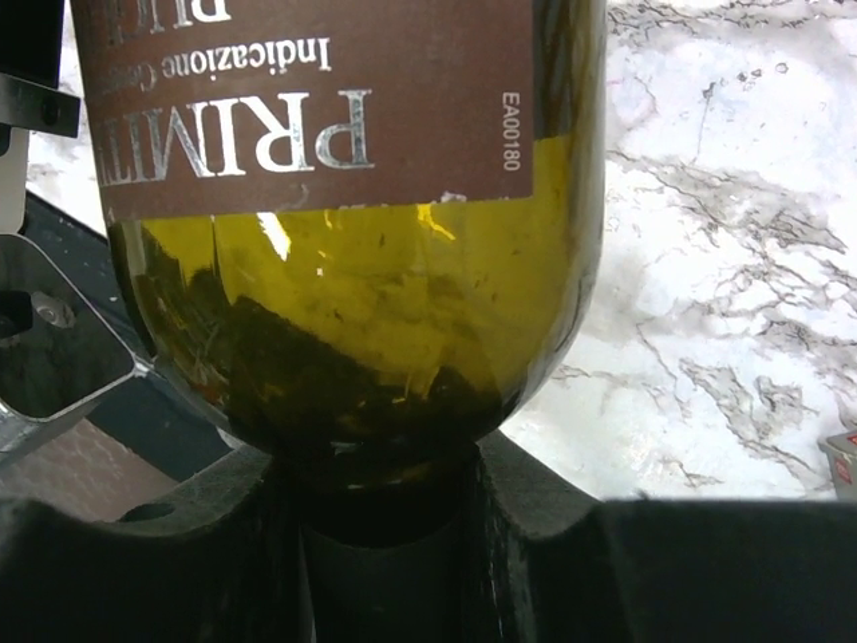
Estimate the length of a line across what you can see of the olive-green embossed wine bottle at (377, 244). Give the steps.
Actual span: about 7.2 cm
Endpoints: (111, 244), (599, 244)
Span in pixels = 599 - 111 = 488 px
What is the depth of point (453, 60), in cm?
6.7
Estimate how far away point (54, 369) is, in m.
0.116
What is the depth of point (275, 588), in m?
0.088
